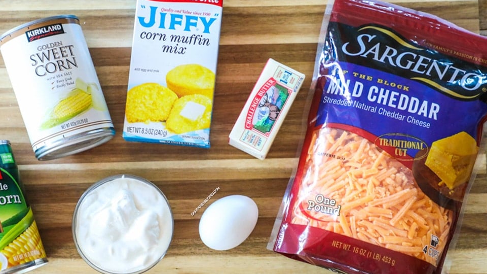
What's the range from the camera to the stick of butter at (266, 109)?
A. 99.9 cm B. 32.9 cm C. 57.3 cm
C. 57.3 cm
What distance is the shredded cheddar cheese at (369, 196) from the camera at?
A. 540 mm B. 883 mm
A. 540 mm
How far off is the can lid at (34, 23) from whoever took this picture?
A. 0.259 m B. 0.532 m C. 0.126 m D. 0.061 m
B. 0.532 m
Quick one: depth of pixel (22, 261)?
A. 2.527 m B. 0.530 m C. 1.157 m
B. 0.530 m
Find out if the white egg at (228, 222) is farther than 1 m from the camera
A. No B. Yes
A. No
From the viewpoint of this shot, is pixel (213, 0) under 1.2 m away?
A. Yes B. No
A. Yes
